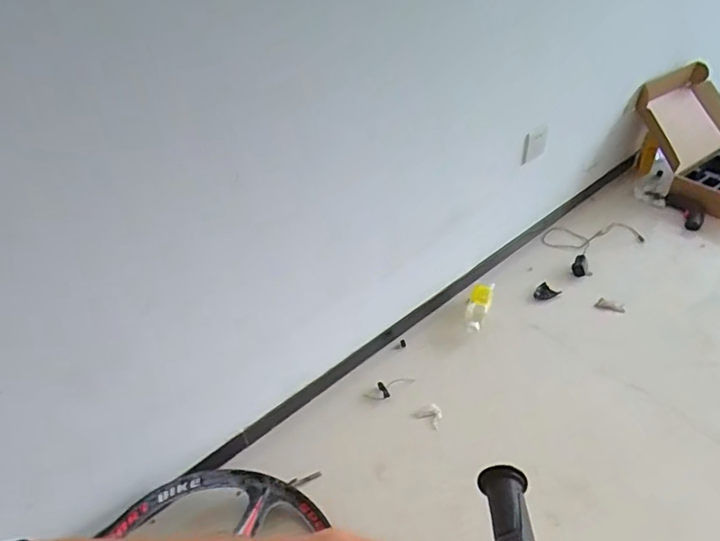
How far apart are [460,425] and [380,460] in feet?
0.596

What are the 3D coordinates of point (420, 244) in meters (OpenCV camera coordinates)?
(0.139, -0.059, 1.170)

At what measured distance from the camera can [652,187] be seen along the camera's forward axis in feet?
5.433

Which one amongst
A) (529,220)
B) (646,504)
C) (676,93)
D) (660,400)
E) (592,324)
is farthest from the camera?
(676,93)

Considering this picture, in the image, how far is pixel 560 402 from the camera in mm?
1055

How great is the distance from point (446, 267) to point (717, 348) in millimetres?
653

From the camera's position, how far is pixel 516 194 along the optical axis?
1370mm

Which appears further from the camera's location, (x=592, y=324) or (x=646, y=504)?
(x=592, y=324)

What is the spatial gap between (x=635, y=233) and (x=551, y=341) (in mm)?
605

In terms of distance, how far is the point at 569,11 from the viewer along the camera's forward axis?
44.66 inches

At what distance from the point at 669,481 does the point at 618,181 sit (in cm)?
110.2

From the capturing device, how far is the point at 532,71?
3.886 ft

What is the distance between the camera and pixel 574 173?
1502 mm

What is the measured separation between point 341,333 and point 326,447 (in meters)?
0.252

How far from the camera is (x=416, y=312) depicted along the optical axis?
1.269 metres

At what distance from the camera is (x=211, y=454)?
98.0 centimetres

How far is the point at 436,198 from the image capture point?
3.769 ft

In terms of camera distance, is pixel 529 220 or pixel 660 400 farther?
pixel 529 220

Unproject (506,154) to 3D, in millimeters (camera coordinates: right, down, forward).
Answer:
(363, -288, 1254)

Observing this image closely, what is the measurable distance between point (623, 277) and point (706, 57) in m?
0.999

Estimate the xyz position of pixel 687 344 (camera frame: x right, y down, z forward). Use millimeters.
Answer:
(770, 173, 1190)

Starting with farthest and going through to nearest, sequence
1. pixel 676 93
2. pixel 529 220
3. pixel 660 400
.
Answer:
pixel 676 93
pixel 529 220
pixel 660 400

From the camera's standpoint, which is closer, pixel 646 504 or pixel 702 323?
pixel 646 504
